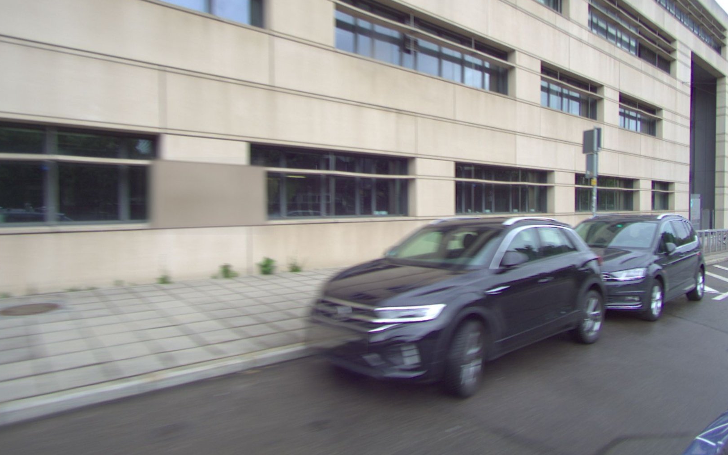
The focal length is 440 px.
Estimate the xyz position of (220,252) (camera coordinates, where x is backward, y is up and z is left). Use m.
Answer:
(-9.41, -0.51, 3.05)

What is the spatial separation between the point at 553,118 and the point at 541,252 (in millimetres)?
15058

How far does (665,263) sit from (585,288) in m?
2.80

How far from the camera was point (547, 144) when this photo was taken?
18.0m

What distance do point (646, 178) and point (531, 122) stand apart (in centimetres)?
1210

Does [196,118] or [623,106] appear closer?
[196,118]

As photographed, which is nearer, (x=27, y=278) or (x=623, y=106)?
(x=27, y=278)

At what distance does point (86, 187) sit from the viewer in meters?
8.26

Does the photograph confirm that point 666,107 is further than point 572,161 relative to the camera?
Yes

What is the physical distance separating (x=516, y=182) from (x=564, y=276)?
12.4 m

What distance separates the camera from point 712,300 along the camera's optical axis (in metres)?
8.64

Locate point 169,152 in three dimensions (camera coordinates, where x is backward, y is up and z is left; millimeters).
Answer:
(-8672, 1430, 3844)

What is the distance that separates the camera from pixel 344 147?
11.4 m

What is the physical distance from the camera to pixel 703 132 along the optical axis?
129 ft

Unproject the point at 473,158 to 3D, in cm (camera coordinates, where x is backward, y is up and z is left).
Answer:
(-1495, 223, -367)

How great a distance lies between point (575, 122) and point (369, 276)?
18191mm

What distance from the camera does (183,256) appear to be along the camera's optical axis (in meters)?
8.91

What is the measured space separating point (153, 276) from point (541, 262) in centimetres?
706

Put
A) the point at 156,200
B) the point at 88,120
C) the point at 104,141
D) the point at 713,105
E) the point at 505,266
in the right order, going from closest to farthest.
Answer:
the point at 505,266, the point at 88,120, the point at 104,141, the point at 156,200, the point at 713,105

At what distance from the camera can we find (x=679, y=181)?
2868 cm

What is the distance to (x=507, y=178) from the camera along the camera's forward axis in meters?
17.1

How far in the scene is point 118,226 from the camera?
8.44 metres

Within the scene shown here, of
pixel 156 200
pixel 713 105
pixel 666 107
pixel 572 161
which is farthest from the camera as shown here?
pixel 713 105
